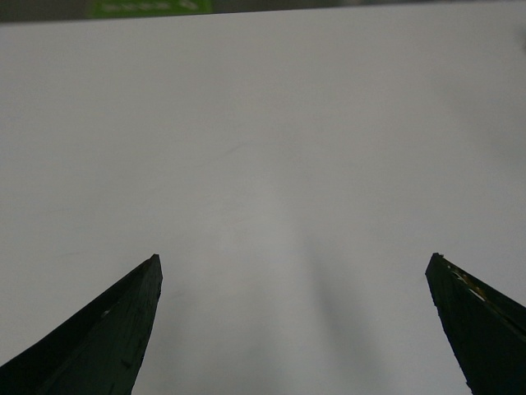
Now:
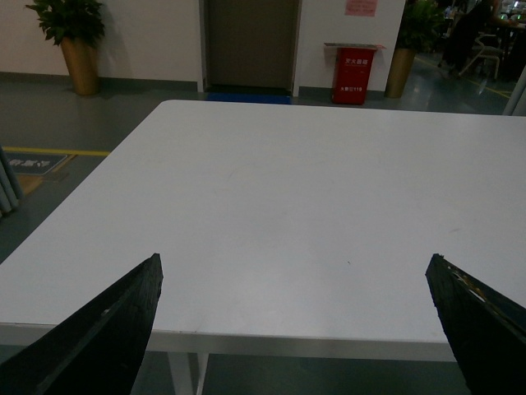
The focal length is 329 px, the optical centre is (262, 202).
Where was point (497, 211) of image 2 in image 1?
out of view
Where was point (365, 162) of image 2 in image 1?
[360, 118]
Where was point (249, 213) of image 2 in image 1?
[215, 284]
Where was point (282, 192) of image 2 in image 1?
[254, 222]
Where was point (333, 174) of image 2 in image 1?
[319, 158]
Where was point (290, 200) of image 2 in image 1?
[268, 237]
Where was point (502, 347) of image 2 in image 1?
on the gripper
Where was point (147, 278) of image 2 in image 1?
on the gripper
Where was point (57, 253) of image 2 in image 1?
out of view
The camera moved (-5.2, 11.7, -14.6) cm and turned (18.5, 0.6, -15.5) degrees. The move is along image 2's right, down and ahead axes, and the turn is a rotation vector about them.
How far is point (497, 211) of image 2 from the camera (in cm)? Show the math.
In image 1: out of view, so can't triangulate
Depth by eye ≈ 39.6 cm
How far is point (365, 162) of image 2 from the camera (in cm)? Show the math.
In image 1: (360, 118)
Lens distortion: small
Without the rotation = (360, 118) rotated by (-18.5, -0.6, 15.5) degrees = (359, 253)
Disparity in y = 253 − 162 = 91 px
Pixels from centre = 253 − 202 = 51 px
Depth = (focal length × move down − pixels from centre × move ahead) / disparity = (329 × 11.7 − 51 × (-14.6)) / 91 = (3849.3 − (-744.6)) / 91 = 4593.9 / 91 = 50.5 cm
